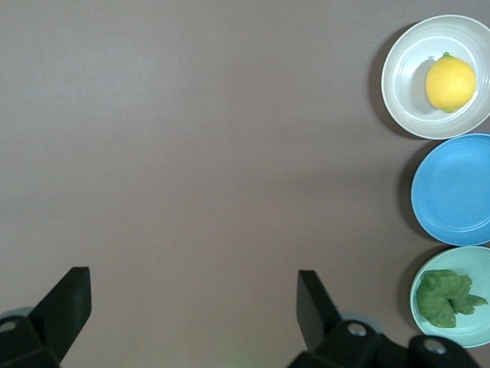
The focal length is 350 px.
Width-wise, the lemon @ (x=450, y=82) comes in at 3.0 inches.
